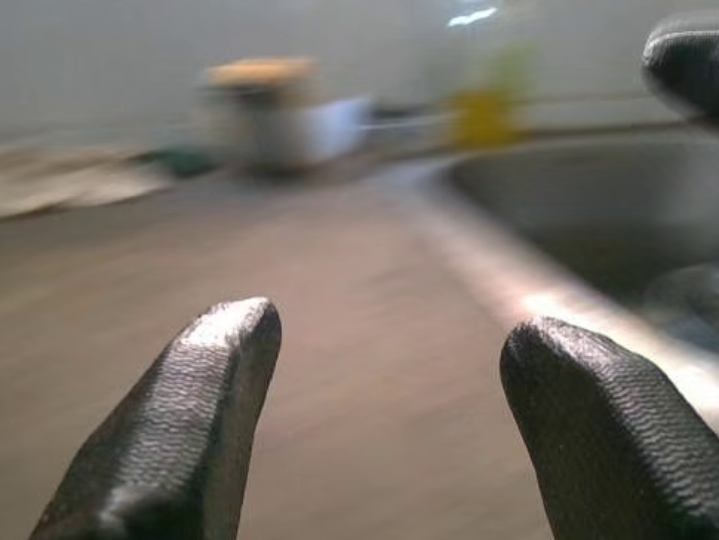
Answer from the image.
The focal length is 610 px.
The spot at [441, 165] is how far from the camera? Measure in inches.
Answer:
23.1 inches
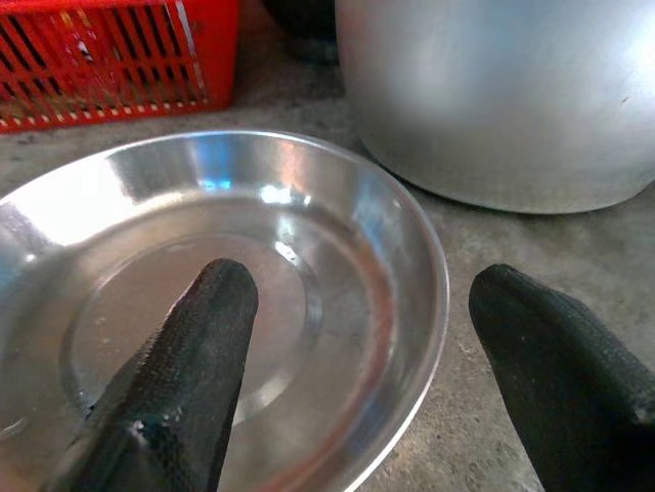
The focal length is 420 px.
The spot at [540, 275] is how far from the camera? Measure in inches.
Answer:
7.4 inches
